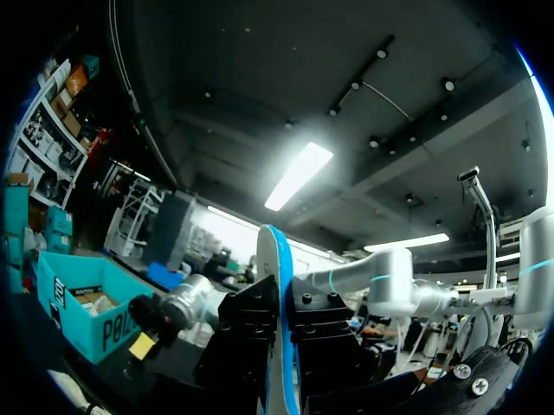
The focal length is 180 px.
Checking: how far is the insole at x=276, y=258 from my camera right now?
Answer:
11.0 centimetres.
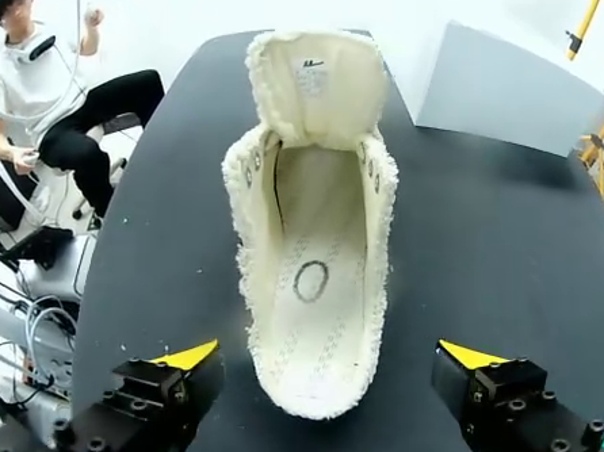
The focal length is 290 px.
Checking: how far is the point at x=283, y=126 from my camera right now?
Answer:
16.8 centimetres.
